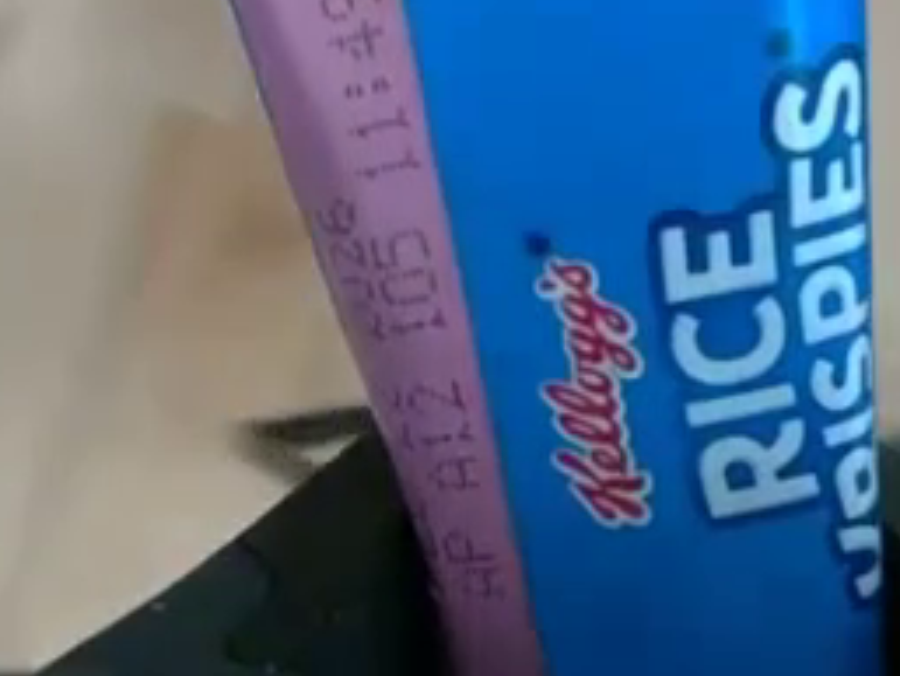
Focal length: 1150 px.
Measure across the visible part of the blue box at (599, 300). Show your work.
Actual size ≈ 3.3 cm
Endpoints: (357, 359), (871, 234)
Size in pixels = √((871 − 357)² + (359 − 234)²) = 529 px
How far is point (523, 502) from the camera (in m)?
0.075
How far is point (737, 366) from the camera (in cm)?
7.0
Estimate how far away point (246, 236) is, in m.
0.364
